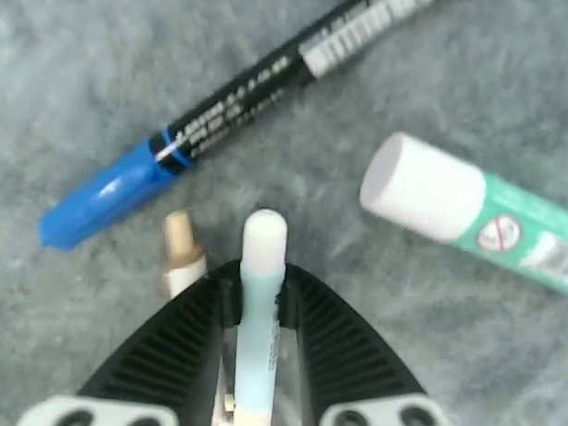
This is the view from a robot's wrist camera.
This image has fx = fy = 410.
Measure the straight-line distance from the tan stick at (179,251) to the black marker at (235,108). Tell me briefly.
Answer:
It comes to 4.3 cm.
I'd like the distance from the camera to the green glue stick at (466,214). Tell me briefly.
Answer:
I'd say 9.1 cm.
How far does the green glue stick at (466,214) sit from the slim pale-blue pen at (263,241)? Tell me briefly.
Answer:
Just about 5.1 cm.
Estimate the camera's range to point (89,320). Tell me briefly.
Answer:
The depth is 13.2 cm.
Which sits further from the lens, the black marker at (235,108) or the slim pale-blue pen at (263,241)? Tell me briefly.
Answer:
Looks like the slim pale-blue pen.
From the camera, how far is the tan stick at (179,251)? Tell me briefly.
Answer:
Depth: 11.3 cm.
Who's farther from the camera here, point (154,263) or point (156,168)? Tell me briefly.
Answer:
Point (154,263), it's more distant.
